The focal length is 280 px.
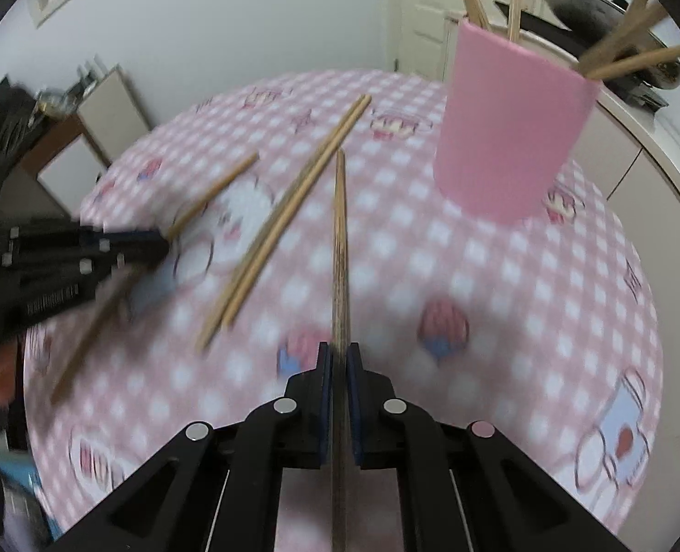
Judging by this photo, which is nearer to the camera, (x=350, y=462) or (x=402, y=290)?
(x=350, y=462)

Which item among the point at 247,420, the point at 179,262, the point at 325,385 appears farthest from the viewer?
the point at 179,262

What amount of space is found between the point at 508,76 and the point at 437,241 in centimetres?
9.8

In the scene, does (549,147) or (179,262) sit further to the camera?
(179,262)

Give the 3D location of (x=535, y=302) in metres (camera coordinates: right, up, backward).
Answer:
(0.109, -0.014, -0.131)

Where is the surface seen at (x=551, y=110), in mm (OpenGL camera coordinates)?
(90, 71, -80)

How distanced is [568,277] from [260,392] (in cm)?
18.8

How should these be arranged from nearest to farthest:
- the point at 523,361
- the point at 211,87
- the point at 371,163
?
the point at 523,361 → the point at 371,163 → the point at 211,87

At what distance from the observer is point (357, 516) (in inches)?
3.56

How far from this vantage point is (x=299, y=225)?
0.163 meters

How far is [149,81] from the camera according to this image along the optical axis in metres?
0.906

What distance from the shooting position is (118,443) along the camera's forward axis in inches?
4.13

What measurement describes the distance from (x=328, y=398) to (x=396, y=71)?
5.712ft

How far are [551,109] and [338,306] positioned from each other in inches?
5.39

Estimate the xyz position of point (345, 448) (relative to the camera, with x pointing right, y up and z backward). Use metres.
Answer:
(0.002, -0.073, -0.105)

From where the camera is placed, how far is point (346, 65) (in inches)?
50.41

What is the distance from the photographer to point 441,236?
0.506ft

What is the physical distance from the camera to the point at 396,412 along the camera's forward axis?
0.075 metres

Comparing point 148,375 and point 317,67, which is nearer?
point 148,375

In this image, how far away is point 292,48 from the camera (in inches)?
43.07

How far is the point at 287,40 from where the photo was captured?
3.412ft

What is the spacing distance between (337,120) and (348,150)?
46 mm

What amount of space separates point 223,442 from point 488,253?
155 mm
